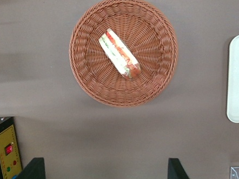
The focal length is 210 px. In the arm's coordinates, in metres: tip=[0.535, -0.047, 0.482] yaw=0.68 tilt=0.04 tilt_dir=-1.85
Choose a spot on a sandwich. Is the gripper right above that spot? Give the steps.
Sandwich: at (119, 53)
Going straight down, the gripper lands at: (123, 82)
Error right in the image ≈ -0.006 m
Error up in the image ≈ 0.083 m
Image right, in the arm's axes = (cos(yaw), sin(yaw)) = (cos(0.68), sin(0.68)) = (0.778, 0.629)
Image up, in the arm's axes = (-sin(yaw), cos(yaw)) = (-0.629, 0.778)
Move = error right × image right + error up × image up = -0.006 × (0.778, 0.629) + 0.083 × (-0.629, 0.778) = (-0.057, 0.061) m
New position = tip + move = (0.535, -0.047) + (-0.057, 0.061) = (0.478, 0.014) m
Length of the move = √((-0.057)² + 0.061²) = 0.083 m
Lined up (within 0.02 m)? 0.083 ≥ 0.02, so no
